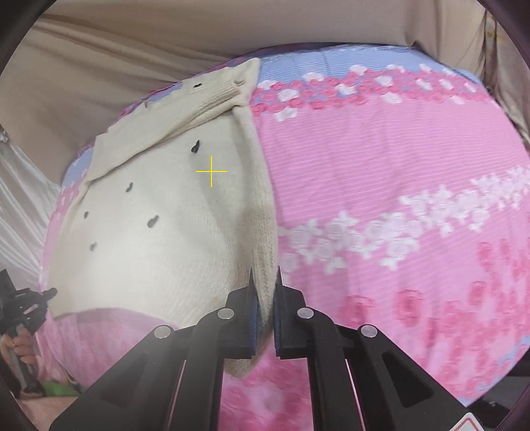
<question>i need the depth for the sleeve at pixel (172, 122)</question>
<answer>33.0 cm</answer>
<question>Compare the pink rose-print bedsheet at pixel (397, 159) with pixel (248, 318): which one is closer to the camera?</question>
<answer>pixel (248, 318)</answer>
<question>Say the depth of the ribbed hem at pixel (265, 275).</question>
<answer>10.1 cm</answer>
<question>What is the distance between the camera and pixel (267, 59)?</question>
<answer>37.6 cm</answer>
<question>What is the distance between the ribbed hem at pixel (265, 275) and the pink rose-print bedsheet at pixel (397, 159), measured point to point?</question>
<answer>21.0 cm</answer>
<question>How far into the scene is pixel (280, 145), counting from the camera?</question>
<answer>24.7 cm</answer>
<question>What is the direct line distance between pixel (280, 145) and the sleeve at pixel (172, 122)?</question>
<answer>23.1 cm</answer>
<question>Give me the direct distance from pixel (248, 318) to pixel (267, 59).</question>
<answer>52.1 cm</answer>
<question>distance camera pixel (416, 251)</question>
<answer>15.8 cm</answer>
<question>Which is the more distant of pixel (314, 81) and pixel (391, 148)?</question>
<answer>pixel (314, 81)</answer>
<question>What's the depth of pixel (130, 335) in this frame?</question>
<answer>19.4 cm</answer>
